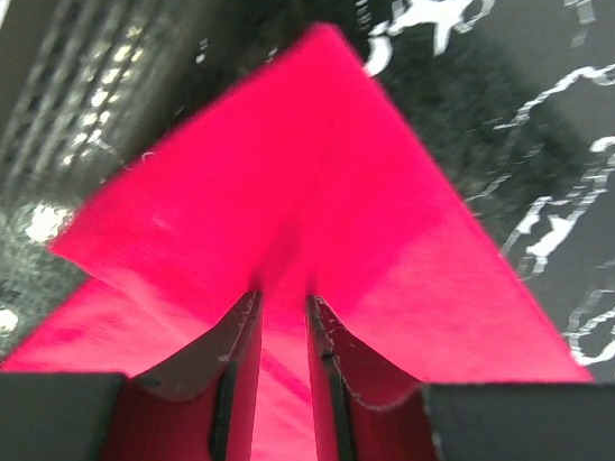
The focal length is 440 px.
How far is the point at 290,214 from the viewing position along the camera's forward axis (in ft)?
0.462

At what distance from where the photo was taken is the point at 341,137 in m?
0.132

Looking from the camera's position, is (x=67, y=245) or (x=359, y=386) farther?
(x=67, y=245)

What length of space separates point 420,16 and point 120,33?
78mm

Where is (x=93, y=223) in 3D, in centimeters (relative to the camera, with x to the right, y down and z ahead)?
(-6.6, -0.2, 13.2)

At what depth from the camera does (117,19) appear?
0.110 metres

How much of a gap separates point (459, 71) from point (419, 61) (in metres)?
0.012

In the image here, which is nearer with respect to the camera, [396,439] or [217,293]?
[396,439]

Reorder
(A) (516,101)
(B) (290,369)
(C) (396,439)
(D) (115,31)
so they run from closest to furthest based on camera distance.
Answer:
(C) (396,439) → (D) (115,31) → (A) (516,101) → (B) (290,369)

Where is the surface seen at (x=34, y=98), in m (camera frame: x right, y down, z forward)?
(-0.074, -0.036, 0.115)

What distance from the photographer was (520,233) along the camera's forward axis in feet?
0.506

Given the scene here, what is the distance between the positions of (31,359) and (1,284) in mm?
32

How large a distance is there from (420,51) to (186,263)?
95 mm

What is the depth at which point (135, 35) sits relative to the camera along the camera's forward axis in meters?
0.112

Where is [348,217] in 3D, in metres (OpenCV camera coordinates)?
(0.013, -0.004, 0.143)

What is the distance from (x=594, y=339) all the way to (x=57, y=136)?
211mm

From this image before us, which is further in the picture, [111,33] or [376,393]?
[111,33]

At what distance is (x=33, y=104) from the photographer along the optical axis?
116 mm

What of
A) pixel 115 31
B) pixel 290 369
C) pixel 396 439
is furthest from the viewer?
pixel 290 369

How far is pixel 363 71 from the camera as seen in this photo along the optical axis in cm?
12.3

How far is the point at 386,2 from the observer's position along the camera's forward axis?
0.383 feet

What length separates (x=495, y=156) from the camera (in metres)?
0.140

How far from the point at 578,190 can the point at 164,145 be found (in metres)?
0.134
